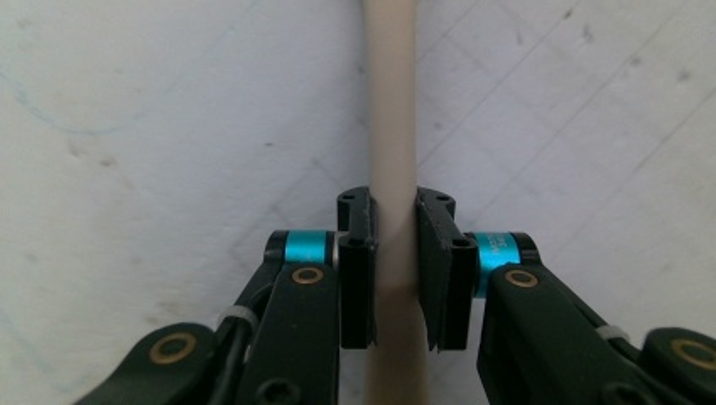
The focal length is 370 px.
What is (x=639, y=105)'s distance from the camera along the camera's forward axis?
0.368 feet

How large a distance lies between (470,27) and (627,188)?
70 mm

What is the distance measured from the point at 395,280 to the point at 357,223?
1.9 cm

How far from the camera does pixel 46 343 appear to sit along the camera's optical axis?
4.74 inches

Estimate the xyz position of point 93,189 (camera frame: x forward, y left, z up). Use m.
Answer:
(0.126, 0.091, 0.004)

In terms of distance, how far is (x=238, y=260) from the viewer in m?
0.118

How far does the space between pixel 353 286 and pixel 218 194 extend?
6.8 centimetres

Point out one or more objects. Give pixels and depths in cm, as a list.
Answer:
- handle (392, 127): 9.3 cm

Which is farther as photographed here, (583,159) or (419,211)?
(583,159)

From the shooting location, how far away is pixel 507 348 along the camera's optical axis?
0.064 meters

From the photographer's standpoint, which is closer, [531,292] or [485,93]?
[531,292]

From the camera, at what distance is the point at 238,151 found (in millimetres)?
123

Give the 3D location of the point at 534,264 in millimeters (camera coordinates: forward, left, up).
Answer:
(75, -36, -13)

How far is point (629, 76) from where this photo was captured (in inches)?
4.47

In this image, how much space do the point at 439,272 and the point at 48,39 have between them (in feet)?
0.535

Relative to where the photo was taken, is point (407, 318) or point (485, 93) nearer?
point (407, 318)

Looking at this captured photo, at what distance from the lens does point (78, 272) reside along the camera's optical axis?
0.402 ft

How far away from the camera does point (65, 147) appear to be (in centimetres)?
12.9
